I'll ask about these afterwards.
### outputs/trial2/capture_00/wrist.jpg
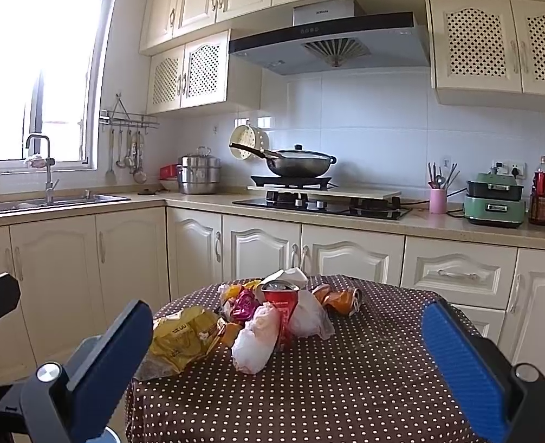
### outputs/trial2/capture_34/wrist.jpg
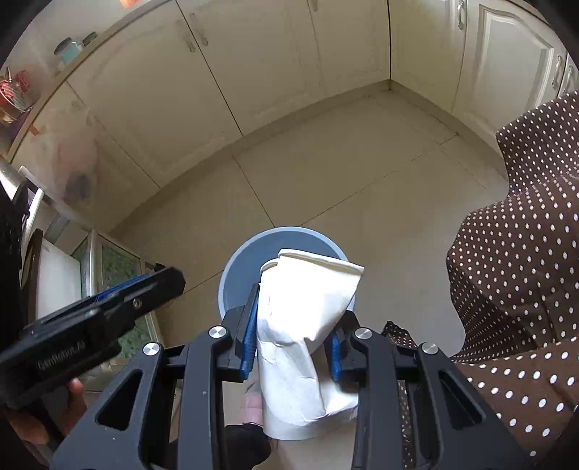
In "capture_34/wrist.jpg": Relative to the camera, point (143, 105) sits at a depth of two feet.
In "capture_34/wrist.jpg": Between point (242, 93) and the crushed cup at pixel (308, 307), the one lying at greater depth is point (242, 93).
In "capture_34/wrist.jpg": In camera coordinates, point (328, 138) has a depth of three feet.
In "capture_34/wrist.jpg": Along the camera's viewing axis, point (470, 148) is two feet out.
